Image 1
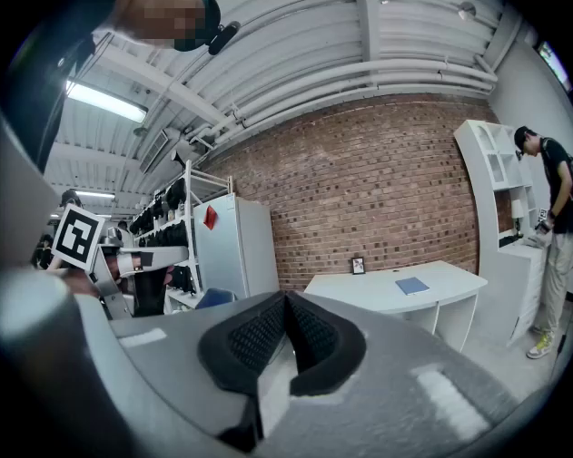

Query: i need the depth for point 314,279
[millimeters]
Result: 1172
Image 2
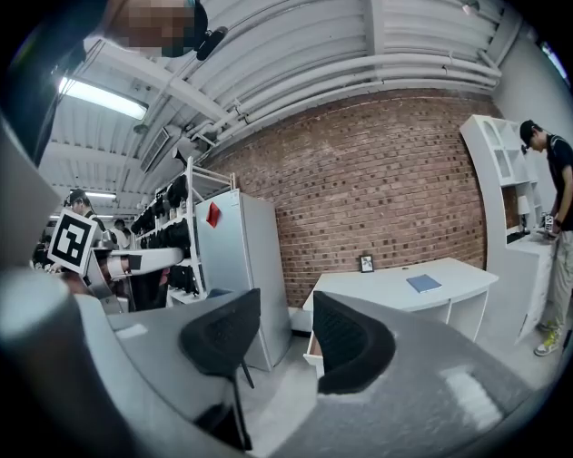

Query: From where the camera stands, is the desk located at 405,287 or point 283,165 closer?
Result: desk located at 405,287
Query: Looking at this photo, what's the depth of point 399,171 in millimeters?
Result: 953
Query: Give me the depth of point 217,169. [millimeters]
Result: 1773
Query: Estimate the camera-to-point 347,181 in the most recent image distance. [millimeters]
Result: 1139
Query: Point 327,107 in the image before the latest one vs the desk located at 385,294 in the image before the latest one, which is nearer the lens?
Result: desk located at 385,294 in the image before the latest one
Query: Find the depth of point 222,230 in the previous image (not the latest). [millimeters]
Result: 934
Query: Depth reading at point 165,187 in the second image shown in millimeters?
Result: 1221
